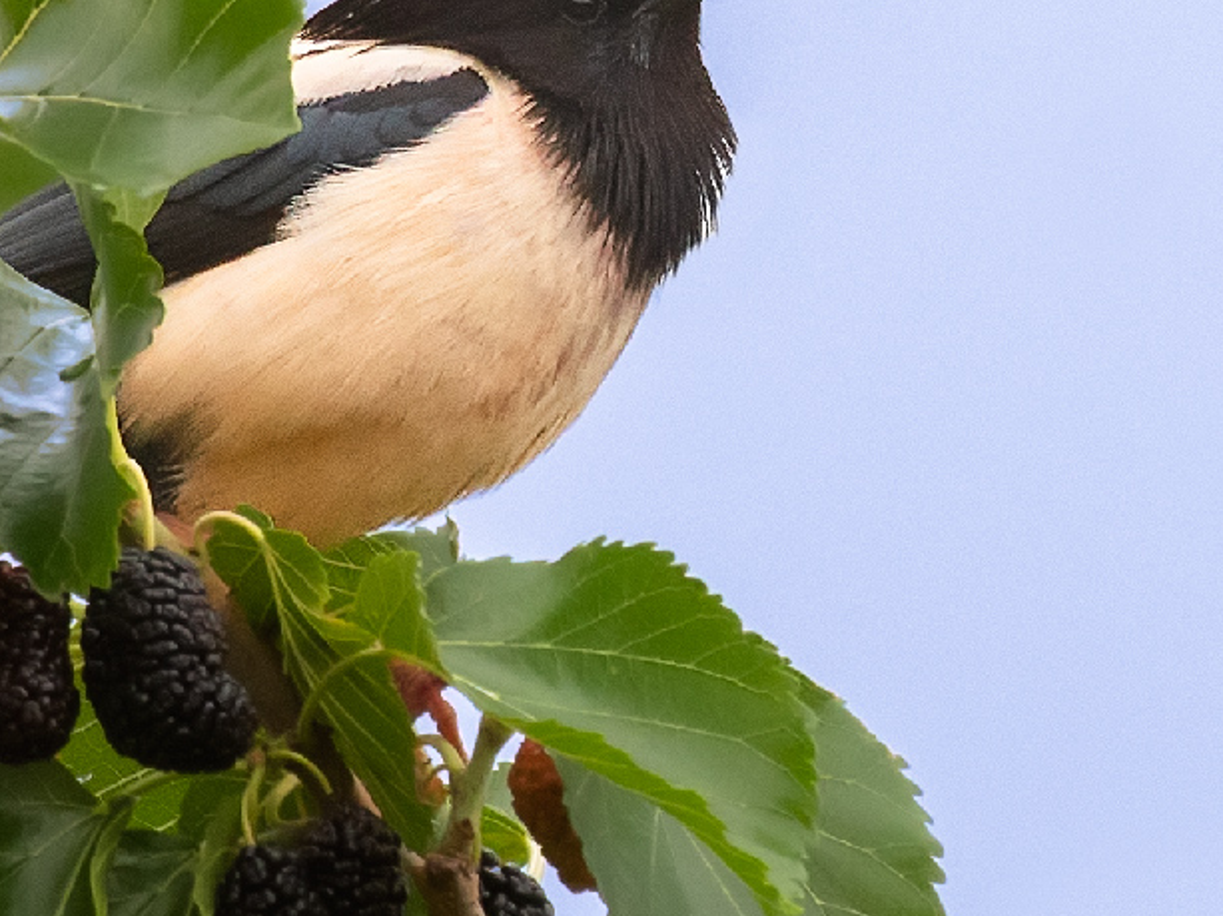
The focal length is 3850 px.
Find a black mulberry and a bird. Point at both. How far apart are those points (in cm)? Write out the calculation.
Black mulberry: pixel (162, 667), depth ≈ 35.4 cm
Bird: pixel (423, 218), depth ≈ 47.8 cm
Gap in the image plane ≈ 4.6 cm
Depth gap = 47.8 - 35.4 = 12.4 cm
Total distance = √(gap in the image plane² + depth gap²) = √(4.6² + 12.4²) = 13.2 cm
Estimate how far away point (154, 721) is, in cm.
35.5
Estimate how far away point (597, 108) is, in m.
0.508
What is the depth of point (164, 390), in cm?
47.0
